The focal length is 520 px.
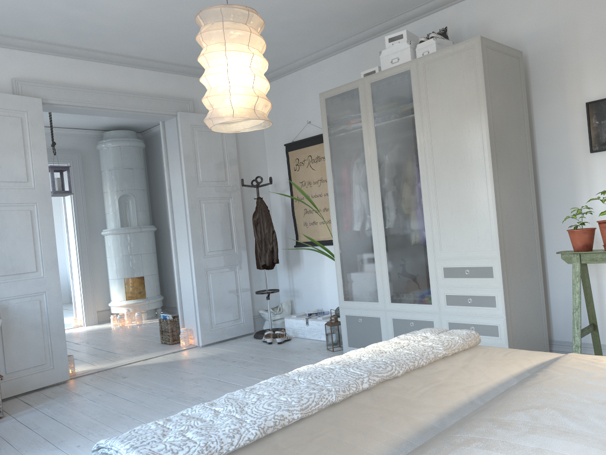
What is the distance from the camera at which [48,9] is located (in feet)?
12.4

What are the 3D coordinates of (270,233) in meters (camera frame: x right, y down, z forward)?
(-0.33, -0.03, 5.35)

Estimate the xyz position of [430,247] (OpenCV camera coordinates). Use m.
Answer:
(0.89, 0.07, 3.68)

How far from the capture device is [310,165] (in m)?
5.48

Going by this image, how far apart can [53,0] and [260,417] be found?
11.5ft

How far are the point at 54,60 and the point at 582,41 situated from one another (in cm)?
412

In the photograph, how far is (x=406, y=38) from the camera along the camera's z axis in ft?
12.8

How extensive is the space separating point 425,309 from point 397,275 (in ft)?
8.07

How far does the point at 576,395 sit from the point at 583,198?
2801mm

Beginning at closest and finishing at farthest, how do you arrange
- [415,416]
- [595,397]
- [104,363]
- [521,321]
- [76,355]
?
[595,397] < [415,416] < [521,321] < [104,363] < [76,355]

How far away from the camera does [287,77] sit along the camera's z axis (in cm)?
567

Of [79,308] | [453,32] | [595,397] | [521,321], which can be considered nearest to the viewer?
[595,397]

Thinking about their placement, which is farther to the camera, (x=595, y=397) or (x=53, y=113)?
(x=53, y=113)

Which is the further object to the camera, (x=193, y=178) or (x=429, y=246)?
(x=193, y=178)

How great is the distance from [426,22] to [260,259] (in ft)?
8.90

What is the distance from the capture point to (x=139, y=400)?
3.64 metres

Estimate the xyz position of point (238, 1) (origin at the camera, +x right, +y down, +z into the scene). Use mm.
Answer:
(-482, -1767, 3939)

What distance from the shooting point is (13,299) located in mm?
4041

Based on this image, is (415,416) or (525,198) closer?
(415,416)

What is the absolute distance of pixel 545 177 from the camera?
12.5 feet

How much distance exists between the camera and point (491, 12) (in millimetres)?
3996

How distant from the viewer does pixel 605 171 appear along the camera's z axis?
11.5 feet

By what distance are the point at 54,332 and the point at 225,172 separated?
89.2 inches
